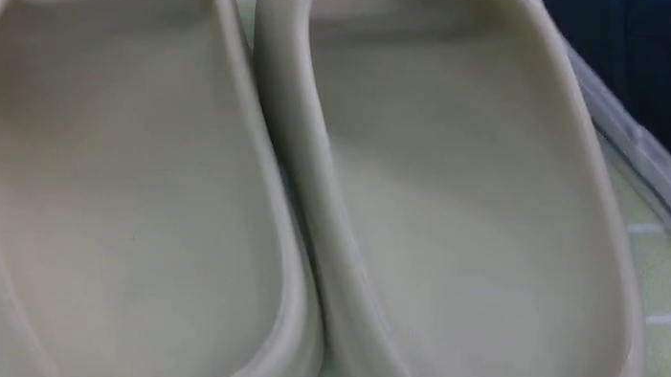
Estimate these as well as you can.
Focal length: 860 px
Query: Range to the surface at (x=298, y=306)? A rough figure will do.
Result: 9 in
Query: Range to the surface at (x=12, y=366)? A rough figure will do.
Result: 9 in
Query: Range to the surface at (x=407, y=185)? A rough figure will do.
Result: 11 in
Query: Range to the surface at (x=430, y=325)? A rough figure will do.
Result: 9 in
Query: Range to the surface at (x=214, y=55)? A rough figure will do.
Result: 12 in
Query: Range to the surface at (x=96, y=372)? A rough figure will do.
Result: 9 in
